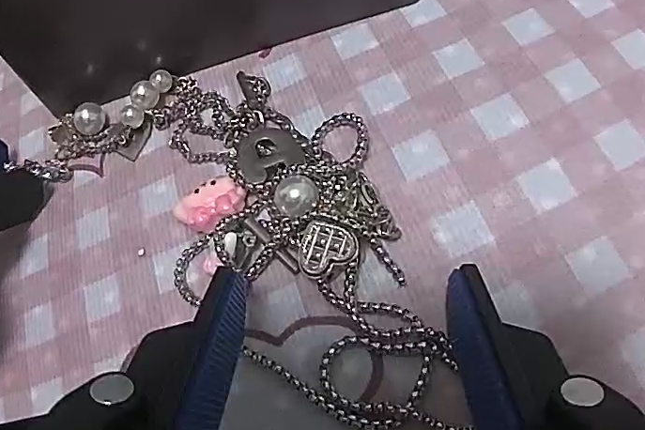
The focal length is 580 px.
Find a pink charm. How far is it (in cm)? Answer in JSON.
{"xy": [216, 200], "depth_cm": 14.9}
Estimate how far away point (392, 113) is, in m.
0.162
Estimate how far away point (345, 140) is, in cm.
16.0
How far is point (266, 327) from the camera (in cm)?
13.4
